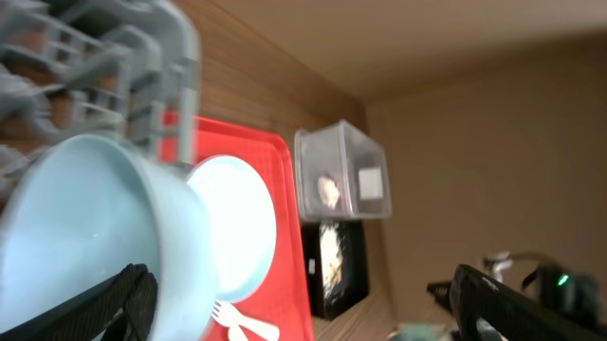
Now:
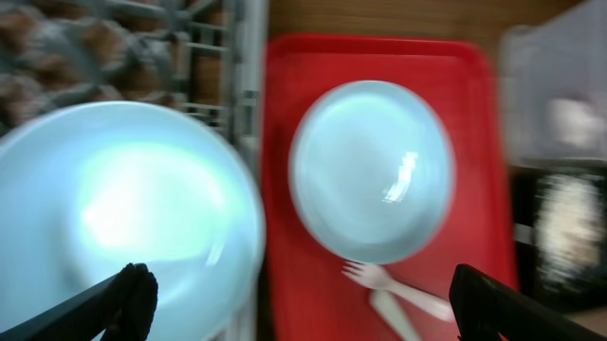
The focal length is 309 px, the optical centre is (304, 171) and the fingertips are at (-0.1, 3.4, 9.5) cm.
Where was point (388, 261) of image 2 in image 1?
[238, 300]
